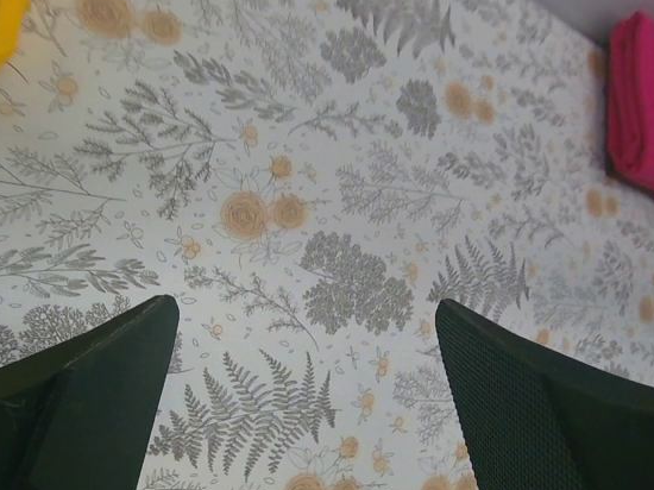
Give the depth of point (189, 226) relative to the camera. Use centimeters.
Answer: 35.4
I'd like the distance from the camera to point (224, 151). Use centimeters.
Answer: 37.5
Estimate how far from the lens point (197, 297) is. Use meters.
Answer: 0.352
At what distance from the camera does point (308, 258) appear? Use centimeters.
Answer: 40.5
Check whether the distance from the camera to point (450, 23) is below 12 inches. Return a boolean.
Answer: False
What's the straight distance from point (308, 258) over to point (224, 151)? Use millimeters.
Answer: 114
